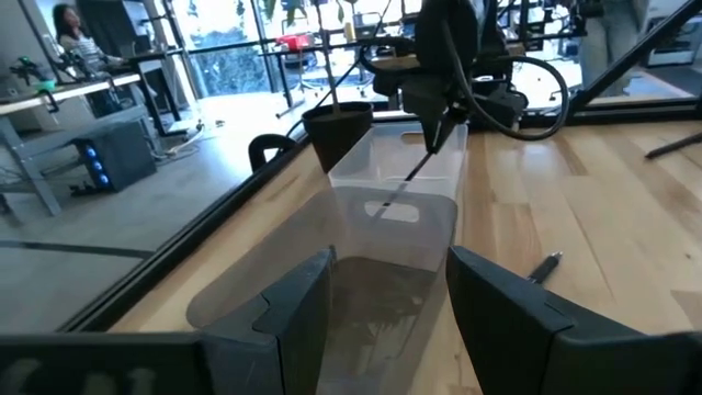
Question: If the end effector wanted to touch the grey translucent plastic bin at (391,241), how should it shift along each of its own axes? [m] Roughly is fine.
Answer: Measured from the fingertips in gripper coordinates, the grey translucent plastic bin at (391,241) lies 0.03m to the right, 0.11m down and 0.23m forward.

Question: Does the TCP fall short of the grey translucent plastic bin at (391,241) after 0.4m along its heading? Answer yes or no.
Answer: No.

